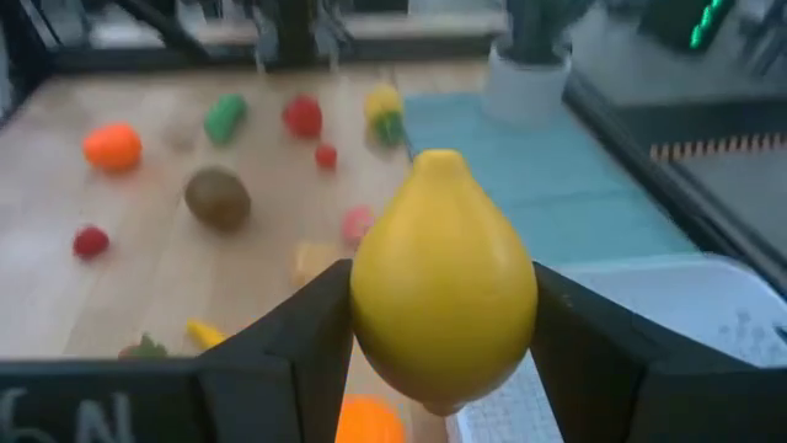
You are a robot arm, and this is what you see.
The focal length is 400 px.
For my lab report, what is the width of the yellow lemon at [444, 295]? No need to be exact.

4 centimetres

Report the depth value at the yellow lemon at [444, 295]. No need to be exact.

8 centimetres

